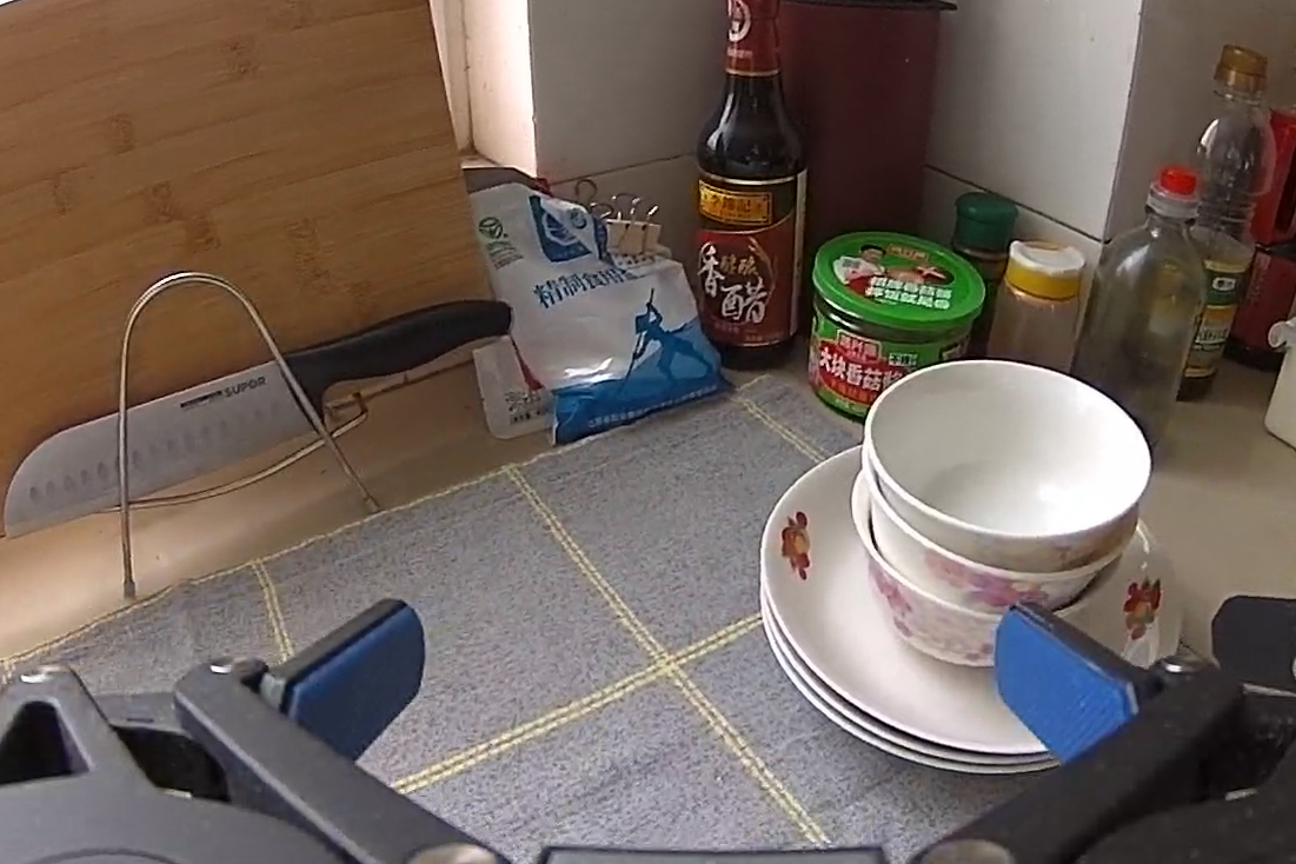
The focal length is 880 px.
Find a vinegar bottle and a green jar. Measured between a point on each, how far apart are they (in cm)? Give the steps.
Vinegar bottle: pixel (749, 200), depth ≈ 49.8 cm
Green jar: pixel (897, 317), depth ≈ 46.9 cm
Offset across the image ≈ 10.6 cm
Depth offset = 49.8 − 46.9 = 2.9 cm
Straight-line distance = √(offset across the image² + depth offset²) = √(10.6² + 2.9²) = 11.0 cm
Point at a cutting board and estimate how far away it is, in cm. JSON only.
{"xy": [131, 175], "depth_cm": 35.1}
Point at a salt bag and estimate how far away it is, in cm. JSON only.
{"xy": [592, 330], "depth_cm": 49.2}
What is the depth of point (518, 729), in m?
0.334
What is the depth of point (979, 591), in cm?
28.7
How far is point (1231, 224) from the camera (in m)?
0.478
